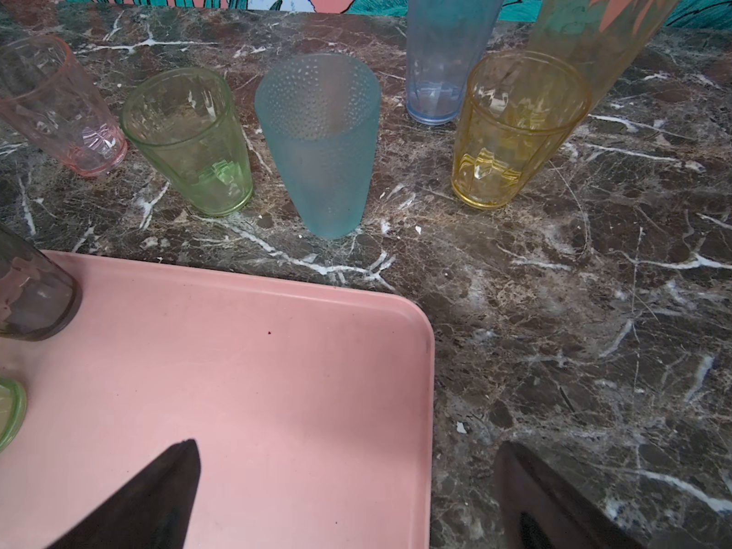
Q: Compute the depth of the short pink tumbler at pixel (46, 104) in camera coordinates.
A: 249 millimetres.
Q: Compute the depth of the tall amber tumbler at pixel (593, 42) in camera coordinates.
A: 232 millimetres.
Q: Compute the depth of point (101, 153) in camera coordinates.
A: 303 millimetres.
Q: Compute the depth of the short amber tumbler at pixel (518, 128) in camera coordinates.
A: 217 millimetres.
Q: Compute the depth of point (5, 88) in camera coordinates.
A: 261 millimetres.
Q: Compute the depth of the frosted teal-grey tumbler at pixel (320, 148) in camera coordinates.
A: 185 millimetres.
